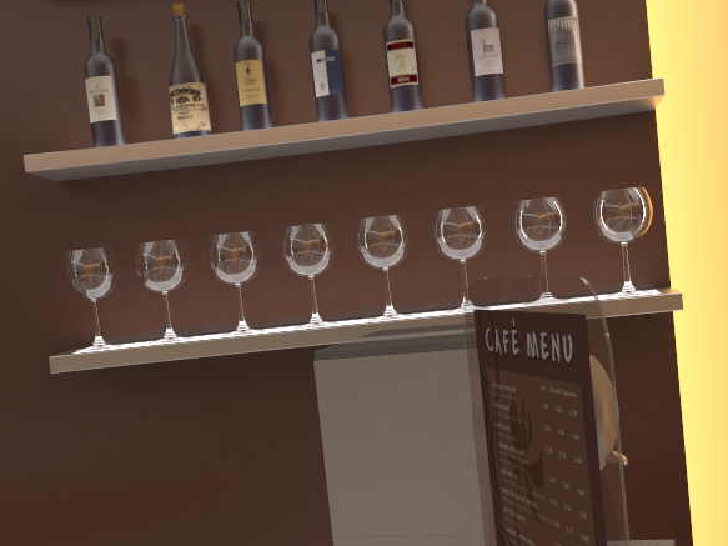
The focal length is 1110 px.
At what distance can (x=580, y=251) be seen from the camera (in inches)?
97.8

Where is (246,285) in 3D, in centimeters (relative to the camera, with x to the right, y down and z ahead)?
(-27, 3, 256)

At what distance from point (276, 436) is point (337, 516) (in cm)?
129

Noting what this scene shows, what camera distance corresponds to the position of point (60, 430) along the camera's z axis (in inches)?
100

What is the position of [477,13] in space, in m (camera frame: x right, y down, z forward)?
(0.24, -0.54, 2.35)

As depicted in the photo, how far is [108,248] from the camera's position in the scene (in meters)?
2.43

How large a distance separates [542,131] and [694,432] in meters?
1.19

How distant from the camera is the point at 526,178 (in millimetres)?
2498

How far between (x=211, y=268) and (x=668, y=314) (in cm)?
101

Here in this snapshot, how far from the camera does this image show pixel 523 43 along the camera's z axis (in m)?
2.49

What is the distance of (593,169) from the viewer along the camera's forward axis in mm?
2474

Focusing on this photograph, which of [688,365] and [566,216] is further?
[688,365]

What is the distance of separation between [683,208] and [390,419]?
215cm

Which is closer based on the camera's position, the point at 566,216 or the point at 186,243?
the point at 566,216

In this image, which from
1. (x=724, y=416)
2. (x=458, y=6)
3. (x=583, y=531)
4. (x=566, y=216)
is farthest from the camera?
(x=724, y=416)

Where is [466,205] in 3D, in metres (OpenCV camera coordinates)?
(0.23, -0.15, 2.52)

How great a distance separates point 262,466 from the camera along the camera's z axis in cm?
256

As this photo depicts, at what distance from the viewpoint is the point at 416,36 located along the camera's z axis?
7.85 ft

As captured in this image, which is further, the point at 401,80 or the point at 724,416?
the point at 724,416

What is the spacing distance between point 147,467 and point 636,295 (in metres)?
1.17

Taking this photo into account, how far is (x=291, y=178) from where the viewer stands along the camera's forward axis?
2.55m

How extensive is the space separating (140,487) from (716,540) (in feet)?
5.55

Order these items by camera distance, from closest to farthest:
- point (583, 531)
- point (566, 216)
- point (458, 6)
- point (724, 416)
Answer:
1. point (583, 531)
2. point (566, 216)
3. point (458, 6)
4. point (724, 416)
